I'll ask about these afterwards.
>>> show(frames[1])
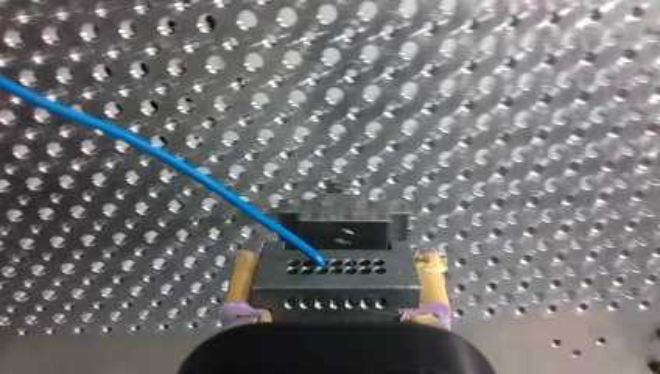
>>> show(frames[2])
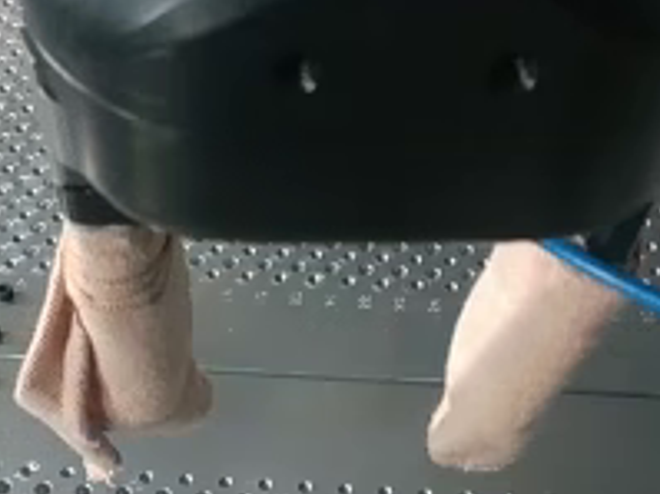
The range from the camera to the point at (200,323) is 22.2 inches.
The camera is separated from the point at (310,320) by 22.4 inches.
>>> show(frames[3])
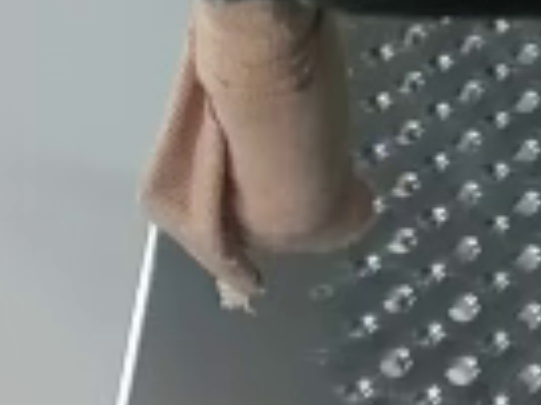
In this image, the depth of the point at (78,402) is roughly 14.3 inches.
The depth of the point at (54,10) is 16.9 inches.
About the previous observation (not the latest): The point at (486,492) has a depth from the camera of 19.6 inches.
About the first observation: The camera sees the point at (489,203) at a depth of 10.8 inches.
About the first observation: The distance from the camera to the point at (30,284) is 12.2 inches.
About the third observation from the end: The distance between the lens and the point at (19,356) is 13.3 inches.
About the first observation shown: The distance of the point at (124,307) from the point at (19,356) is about 3.8 inches.
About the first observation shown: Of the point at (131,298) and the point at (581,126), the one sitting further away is the point at (131,298).
